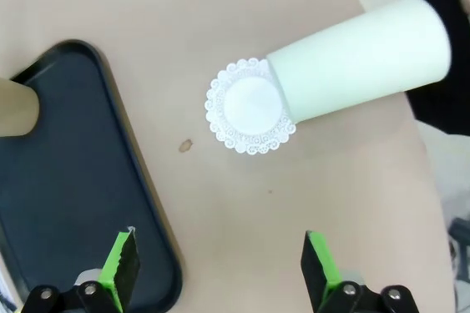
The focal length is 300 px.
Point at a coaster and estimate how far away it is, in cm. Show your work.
Position in the image: (250, 108)
Endpoints: (227, 68), (263, 153)
Span in the image = √((263 − 227)² + (153 − 68)²) = 92 px
Physical span ≈ 9.4 cm
Depth = focal length × physical span / span in the image = 300 × 9.4 / 92 = 30.7 cm
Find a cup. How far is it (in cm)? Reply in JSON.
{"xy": [358, 58], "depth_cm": 21.2}
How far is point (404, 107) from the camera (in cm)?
25.2
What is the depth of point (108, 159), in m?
0.33
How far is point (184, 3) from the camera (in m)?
0.31
